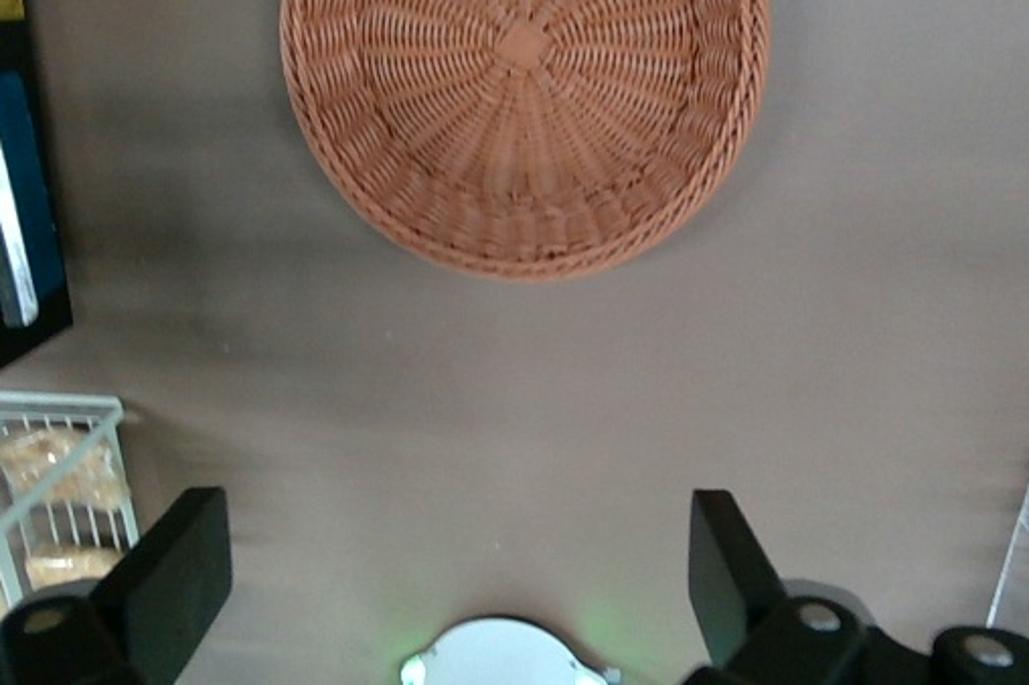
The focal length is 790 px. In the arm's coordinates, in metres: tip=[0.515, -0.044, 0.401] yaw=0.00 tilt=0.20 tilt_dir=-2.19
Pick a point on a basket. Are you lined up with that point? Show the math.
Basket: pixel (525, 15)
Where the gripper would land: (569, 142)
Gap right in the image ≈ -0.028 m
Gap up in the image ≈ 0.082 m
Image right, in the arm's axes = (cos(yaw), sin(yaw)) = (cos(0.00), sin(0.00)) = (1.000, 0.000)
Image up, in the arm's axes = (-sin(yaw), cos(yaw)) = (0.000, 1.000)
Move = gap right × image right + gap up × image up = -0.028 × (1.000, 0.000) + 0.082 × (0.000, 1.000) = (-0.028, 0.082) m
New position = tip + move = (0.515, -0.044) + (-0.028, 0.082) = (0.487, 0.038) m
Length of the move = √((-0.028)² + 0.082²) = 0.087 m
Lined up (within 0.02 m)? 0.087 ≥ 0.02, so no
